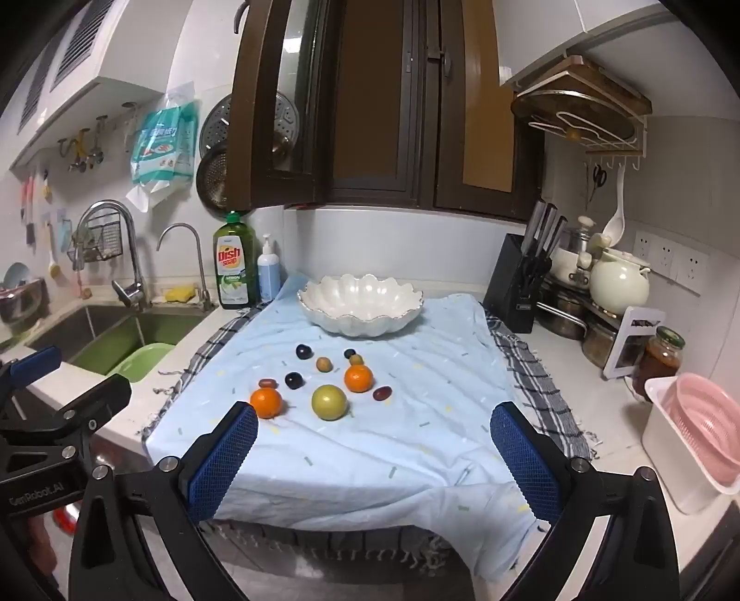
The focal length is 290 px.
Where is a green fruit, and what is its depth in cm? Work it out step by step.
Pixel: (327, 399)
Edges: (311, 402), (347, 402)
Apparent size = 347 − 311 = 36 px
True size ≈ 4.8 cm
Distance from the camera = focal length × true size ÷ apparent size = 290 × 4.8 ÷ 36 = 38.7 cm
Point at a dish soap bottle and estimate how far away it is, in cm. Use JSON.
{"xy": [232, 238], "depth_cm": 62.5}
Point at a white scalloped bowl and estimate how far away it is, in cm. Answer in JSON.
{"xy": [350, 305], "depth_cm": 73.8}
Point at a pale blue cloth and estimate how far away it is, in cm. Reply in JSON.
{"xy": [417, 457], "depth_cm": 30.8}
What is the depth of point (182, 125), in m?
0.540
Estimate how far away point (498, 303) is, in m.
0.689
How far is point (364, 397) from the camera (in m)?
0.424
